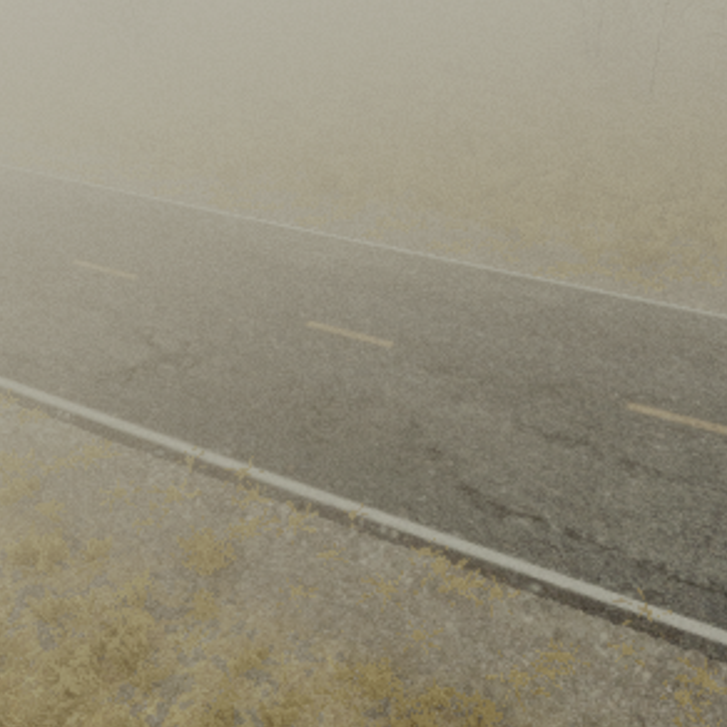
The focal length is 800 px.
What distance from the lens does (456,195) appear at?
20004 millimetres

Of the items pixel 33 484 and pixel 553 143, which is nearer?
pixel 33 484

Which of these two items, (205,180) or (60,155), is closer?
(205,180)

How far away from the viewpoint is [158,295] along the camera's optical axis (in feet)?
51.7

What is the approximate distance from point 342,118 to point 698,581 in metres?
18.6

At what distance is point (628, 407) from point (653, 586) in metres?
3.43

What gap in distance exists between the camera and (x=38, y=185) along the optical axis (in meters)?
21.3

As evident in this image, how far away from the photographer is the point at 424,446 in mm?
11539

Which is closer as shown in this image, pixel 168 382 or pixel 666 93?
pixel 168 382

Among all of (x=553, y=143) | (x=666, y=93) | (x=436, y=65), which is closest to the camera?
(x=553, y=143)

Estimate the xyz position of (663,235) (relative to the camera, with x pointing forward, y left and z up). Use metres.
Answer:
(16.74, -6.43, 2.73)

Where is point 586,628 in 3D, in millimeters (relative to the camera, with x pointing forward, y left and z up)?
(8966, -2590, -3069)

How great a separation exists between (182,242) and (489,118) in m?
11.3

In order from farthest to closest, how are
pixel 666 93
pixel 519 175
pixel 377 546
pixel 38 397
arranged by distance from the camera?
pixel 666 93, pixel 519 175, pixel 38 397, pixel 377 546

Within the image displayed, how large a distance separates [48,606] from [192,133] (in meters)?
18.7

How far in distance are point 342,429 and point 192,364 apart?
3220 millimetres

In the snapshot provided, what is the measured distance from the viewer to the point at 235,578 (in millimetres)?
10004

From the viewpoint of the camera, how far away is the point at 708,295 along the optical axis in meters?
15.2

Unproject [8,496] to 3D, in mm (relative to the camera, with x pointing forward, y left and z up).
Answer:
(11383, 4917, -1873)

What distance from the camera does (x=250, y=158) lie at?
21.8 metres

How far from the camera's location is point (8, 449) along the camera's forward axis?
12472 mm

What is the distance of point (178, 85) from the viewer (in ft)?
95.8
